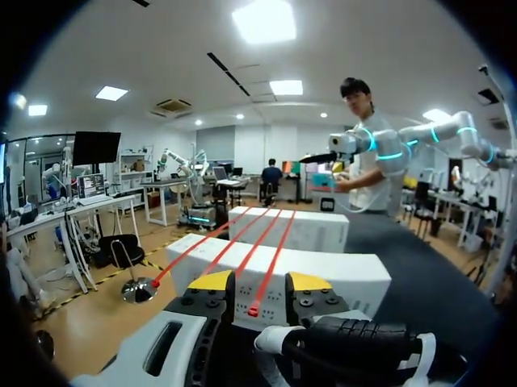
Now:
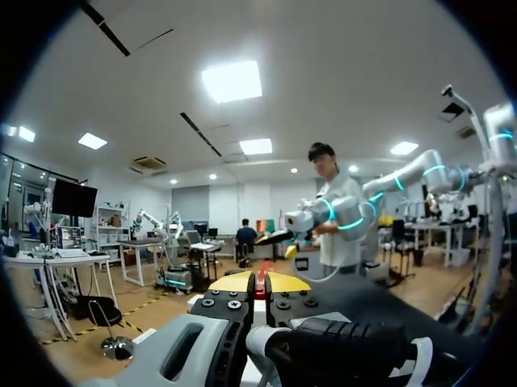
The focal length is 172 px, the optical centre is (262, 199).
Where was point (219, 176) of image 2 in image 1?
[246, 116]
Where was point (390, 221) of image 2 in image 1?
[414, 183]
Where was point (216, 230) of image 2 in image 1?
[240, 169]
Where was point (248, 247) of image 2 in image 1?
[272, 186]
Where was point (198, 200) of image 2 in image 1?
[223, 140]
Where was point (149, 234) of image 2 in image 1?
[172, 175]
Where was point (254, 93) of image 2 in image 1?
[288, 36]
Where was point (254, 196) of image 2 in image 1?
[281, 137]
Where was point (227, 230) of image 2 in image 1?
[252, 170]
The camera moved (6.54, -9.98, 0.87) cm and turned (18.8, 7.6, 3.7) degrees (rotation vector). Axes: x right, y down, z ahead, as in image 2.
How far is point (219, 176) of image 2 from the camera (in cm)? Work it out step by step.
Match in image 1: (246, 116)
Lens distortion: too large to triangulate
Depth by eye: about 484.0 cm
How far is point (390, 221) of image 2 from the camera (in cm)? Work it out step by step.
Match in image 1: (414, 183)
Lens distortion: too large to triangulate
Depth by eye: about 400.5 cm
